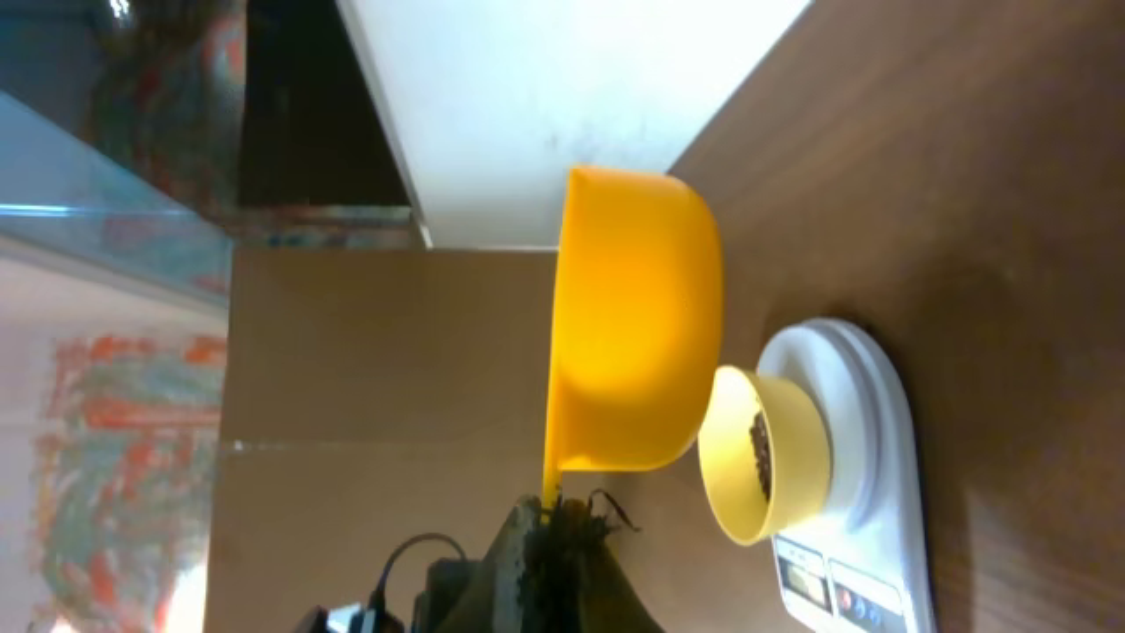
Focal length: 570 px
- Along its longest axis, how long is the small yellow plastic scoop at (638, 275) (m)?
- I'd put the small yellow plastic scoop at (638, 275) at 0.055 m.
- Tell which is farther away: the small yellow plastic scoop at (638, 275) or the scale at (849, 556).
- The farther one is the scale.
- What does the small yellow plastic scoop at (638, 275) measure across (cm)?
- 2.9 cm
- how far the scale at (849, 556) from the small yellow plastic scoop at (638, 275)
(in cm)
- About 35.4 cm, straight-line.
